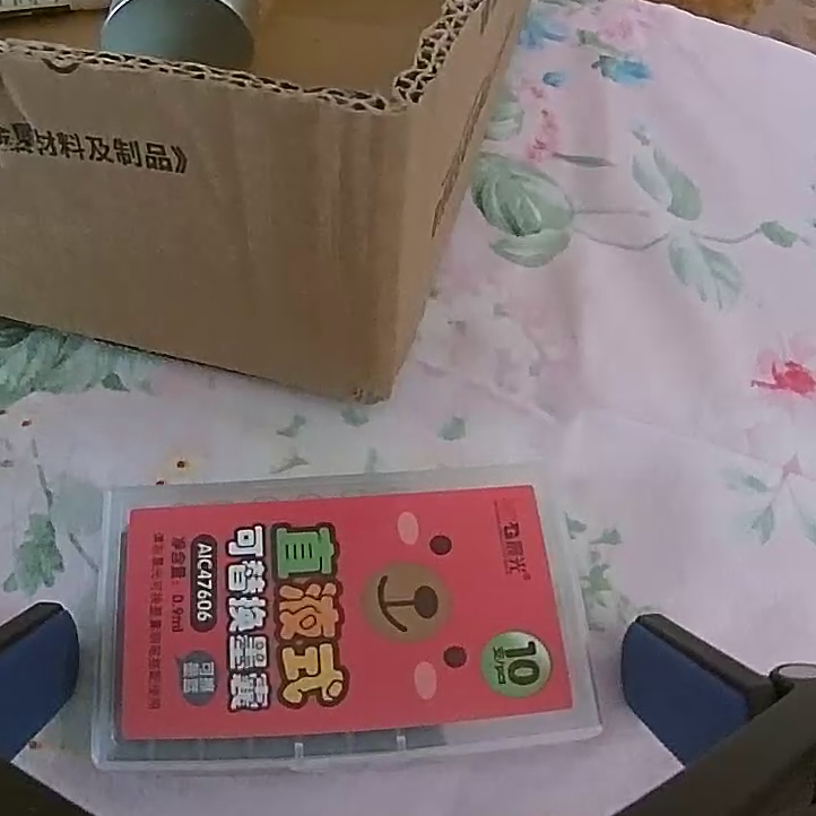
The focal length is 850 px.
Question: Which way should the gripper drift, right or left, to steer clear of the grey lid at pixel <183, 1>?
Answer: right

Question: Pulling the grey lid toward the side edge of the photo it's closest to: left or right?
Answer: left

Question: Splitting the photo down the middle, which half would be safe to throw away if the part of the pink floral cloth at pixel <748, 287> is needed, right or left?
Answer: left

